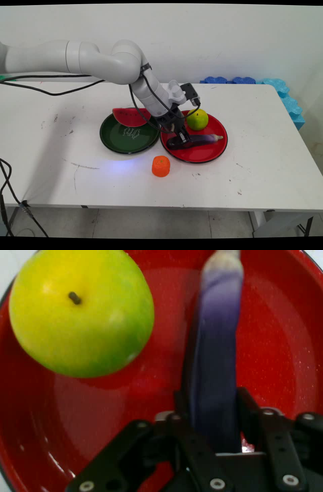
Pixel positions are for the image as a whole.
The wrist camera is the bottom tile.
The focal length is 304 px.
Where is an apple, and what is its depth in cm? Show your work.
Location: (81, 311)
Edge pixels: (8, 314), (154, 314)
Size in the image = 154 - 8 = 146 px
Actual size: about 8.1 cm
Distance from the camera = focal length * actual size / size in the image = 304 * 8.1 / 146 = 16.9 cm
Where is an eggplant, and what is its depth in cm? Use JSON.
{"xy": [216, 375], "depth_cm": 18.1}
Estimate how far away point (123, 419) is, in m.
0.217
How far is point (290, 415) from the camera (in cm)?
21.4
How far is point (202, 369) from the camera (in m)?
0.182
